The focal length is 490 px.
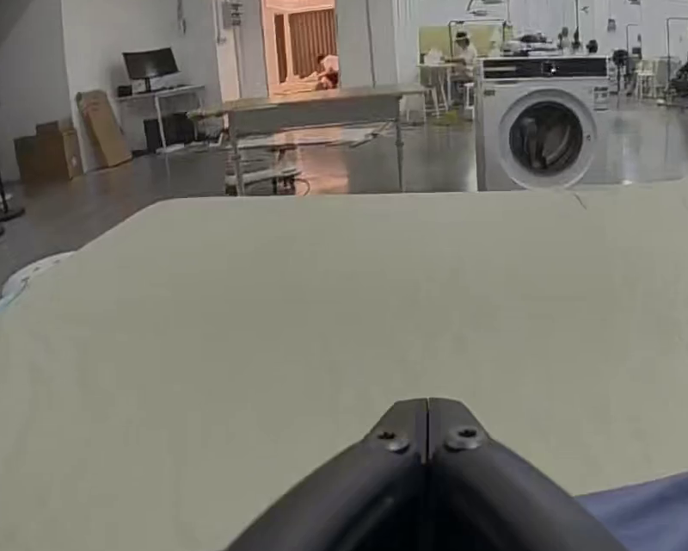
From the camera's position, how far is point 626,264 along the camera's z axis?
1.960 feet

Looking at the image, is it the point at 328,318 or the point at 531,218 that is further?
the point at 531,218

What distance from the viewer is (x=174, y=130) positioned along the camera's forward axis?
18.917ft

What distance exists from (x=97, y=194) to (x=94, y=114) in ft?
5.00

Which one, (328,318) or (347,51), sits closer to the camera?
(328,318)

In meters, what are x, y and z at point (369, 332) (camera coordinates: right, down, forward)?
(0.028, 0.065, 0.552)

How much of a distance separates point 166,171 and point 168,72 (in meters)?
1.80

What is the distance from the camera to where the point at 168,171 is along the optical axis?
15.075 ft

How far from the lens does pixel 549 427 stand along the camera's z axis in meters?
0.37

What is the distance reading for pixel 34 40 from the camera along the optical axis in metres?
4.38

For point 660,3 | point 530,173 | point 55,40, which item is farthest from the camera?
point 660,3

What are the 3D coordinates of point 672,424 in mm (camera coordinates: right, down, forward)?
(267, 137, 338)

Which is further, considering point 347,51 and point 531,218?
point 347,51

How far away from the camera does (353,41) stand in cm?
635.1

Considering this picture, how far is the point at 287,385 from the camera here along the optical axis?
47.7cm

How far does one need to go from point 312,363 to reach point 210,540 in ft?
0.74

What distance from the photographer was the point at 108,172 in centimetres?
483.6

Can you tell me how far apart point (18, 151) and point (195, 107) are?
8.240ft

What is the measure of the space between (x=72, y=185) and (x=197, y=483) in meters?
4.95

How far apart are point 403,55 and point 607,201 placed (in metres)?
6.53

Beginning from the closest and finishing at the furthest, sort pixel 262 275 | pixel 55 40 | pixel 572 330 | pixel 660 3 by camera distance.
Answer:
pixel 572 330 → pixel 262 275 → pixel 55 40 → pixel 660 3

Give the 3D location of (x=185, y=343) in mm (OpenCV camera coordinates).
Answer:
(-187, 84, 560)

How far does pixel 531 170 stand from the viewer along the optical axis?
6.850 ft
